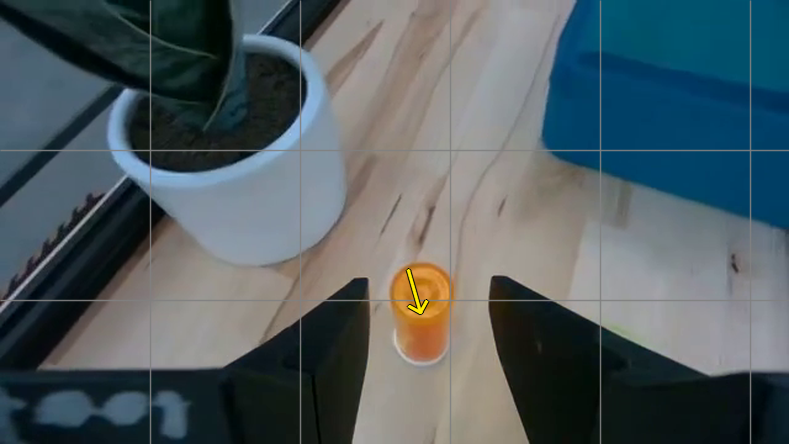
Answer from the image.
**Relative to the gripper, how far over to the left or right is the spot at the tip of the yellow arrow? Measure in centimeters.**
0.2 centimetres left

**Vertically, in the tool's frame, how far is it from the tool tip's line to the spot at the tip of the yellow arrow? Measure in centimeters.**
1.9 centimetres down

